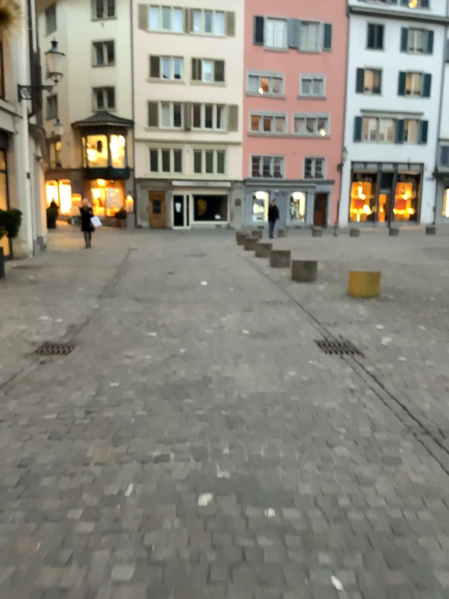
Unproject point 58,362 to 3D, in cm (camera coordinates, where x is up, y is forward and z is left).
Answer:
(-63, 455, 150)

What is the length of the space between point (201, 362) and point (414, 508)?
97.4 inches

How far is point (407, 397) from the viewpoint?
3854 mm

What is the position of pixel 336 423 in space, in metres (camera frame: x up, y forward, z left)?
(-0.86, 3.33, -0.75)

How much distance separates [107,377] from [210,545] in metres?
2.31

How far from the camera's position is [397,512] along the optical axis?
7.66 ft

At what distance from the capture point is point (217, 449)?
2.89 meters

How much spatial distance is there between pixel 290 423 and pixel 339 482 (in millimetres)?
732

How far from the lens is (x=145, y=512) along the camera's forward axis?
88.9 inches

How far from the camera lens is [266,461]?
277 centimetres

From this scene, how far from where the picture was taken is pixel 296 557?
2.00 meters

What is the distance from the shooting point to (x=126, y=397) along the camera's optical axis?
3674 mm

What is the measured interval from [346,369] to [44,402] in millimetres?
2561

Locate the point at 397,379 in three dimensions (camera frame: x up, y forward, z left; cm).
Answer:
(-73, 429, -149)

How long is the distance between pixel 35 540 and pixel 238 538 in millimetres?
842

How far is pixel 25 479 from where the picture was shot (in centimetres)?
255

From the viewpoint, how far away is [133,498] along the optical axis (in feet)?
7.77
